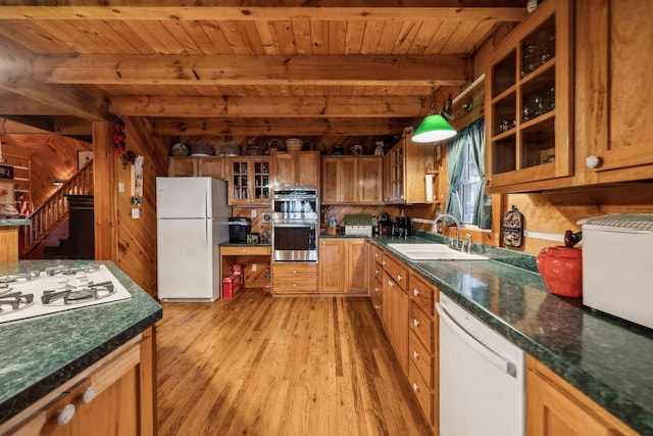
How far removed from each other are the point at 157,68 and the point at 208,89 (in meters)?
0.68

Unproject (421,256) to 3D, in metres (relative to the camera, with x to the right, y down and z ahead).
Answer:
(0.79, 0.32, 2.34)

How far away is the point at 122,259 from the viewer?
3494mm

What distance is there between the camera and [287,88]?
3.07 meters

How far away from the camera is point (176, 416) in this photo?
5.71 feet

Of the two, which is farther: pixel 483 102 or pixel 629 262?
pixel 483 102

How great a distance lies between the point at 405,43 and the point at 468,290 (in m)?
2.04

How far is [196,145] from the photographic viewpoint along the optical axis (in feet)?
14.5

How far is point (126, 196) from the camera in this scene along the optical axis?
11.8 feet

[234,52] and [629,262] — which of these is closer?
[629,262]

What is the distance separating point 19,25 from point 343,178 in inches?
138

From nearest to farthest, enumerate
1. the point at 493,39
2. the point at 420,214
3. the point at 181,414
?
the point at 181,414 → the point at 493,39 → the point at 420,214

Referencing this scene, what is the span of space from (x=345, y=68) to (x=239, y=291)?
11.3 feet

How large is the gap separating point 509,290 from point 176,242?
3.86m

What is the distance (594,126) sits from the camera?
3.28 feet

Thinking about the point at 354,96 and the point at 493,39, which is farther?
the point at 354,96

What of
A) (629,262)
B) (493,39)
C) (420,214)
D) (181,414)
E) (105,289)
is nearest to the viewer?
(629,262)

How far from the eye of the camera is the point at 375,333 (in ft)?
9.45

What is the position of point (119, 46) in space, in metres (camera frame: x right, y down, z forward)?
(-1.69, -1.40, 2.32)

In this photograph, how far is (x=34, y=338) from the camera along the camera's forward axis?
0.73m

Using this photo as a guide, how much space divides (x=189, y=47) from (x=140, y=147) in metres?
2.09

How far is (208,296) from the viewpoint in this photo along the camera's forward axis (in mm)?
3848

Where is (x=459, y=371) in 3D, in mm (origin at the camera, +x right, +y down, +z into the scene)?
(558, 642, 1188)
